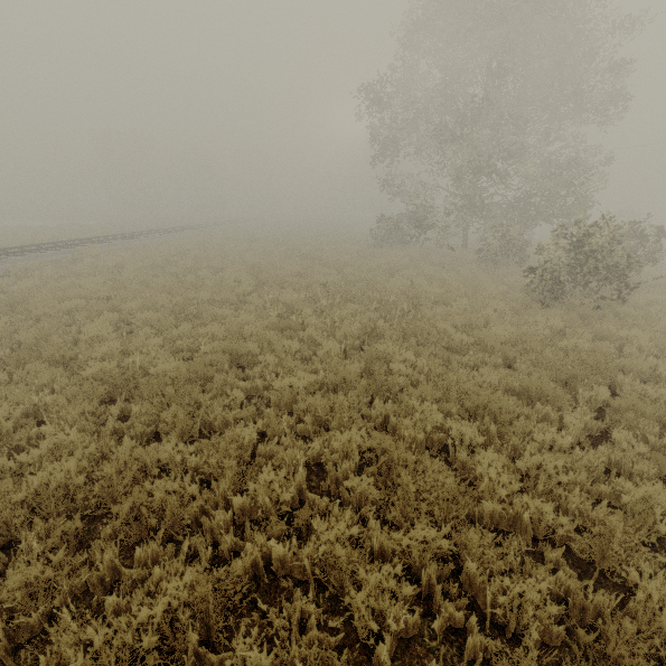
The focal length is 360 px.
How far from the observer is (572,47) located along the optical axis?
2007cm

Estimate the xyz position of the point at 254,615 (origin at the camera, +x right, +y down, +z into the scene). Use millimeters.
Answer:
(-698, 2495, 3238)

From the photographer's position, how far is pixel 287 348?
8.05m

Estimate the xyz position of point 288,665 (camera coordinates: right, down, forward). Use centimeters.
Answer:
(-35, 257, 284)

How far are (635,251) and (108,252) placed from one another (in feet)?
89.7

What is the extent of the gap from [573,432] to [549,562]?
2165 mm

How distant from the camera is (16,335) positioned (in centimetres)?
806

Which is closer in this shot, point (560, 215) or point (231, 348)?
point (231, 348)

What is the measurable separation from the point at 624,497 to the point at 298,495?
12.1 ft

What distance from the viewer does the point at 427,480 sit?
4.31 m

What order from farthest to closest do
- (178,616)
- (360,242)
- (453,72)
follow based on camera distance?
(360,242) → (453,72) → (178,616)

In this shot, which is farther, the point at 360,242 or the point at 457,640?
the point at 360,242

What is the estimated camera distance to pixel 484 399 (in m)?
5.77

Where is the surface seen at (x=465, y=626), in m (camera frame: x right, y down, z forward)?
(1.19, 2.63, 3.31)

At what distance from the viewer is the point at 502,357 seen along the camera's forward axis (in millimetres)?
8311

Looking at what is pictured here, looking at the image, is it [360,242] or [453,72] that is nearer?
[453,72]

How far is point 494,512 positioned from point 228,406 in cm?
441

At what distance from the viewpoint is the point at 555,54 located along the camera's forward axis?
20331 mm

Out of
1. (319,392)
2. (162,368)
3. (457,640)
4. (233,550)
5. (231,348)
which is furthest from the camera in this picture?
(231,348)

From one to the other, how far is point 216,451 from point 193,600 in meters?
1.99

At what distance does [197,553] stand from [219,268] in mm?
14386

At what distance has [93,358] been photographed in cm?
777

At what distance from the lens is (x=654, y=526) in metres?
4.12
